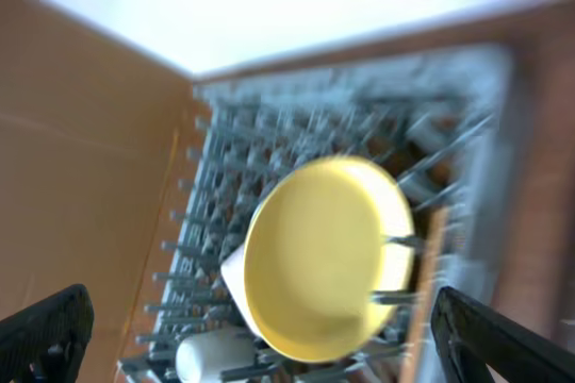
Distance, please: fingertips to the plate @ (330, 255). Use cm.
32.9 cm
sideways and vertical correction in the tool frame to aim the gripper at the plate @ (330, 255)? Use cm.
8.4 cm to the right and 17.0 cm down
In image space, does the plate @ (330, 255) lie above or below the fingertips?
above
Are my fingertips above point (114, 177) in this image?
no
